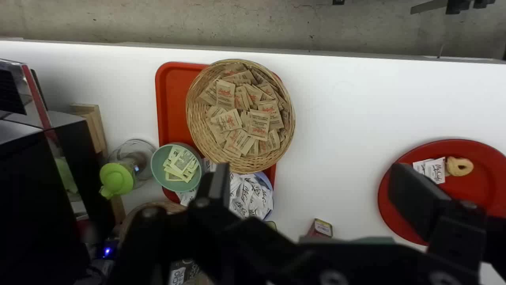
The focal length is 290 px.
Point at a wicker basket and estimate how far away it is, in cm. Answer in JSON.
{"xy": [291, 123], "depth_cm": 55.7}
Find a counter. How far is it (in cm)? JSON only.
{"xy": [336, 99], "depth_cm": 60.2}
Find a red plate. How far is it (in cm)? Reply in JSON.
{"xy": [488, 166], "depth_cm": 58.1}
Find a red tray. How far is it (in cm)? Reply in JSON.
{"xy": [170, 94], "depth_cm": 67.2}
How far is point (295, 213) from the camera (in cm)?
72.3
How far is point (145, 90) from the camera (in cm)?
68.4
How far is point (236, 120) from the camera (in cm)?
61.5
